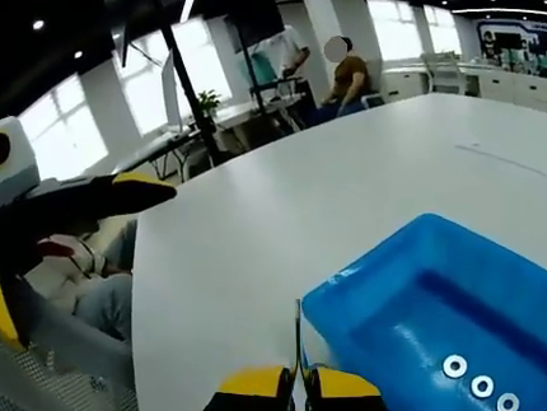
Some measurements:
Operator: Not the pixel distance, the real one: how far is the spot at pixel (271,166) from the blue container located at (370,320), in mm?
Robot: 418 millimeters.
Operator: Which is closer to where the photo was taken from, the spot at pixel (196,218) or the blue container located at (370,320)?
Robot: The blue container located at (370,320).
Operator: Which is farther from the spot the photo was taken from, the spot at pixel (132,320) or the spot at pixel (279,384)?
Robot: The spot at pixel (132,320).
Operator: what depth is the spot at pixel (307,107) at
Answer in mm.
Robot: 2304 millimeters.
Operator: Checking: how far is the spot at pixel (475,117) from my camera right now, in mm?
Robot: 518 millimeters.
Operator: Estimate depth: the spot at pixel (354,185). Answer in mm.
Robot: 365 millimeters.
